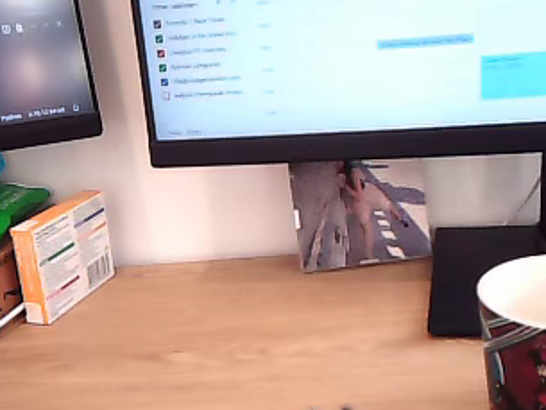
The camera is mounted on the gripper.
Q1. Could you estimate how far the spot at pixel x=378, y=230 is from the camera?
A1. Seen from the camera, the spot at pixel x=378, y=230 lies at a depth of 626 mm.

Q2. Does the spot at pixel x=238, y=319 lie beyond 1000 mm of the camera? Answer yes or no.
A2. No

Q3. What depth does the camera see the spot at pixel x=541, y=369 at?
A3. From the viewpoint of this photo, the spot at pixel x=541, y=369 is 339 mm away.

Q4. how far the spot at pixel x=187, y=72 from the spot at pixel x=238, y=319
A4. The 3D distance between the spot at pixel x=187, y=72 and the spot at pixel x=238, y=319 comes to 171 mm.

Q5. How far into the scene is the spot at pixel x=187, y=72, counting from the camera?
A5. The z-distance from the camera to the spot at pixel x=187, y=72 is 533 mm.

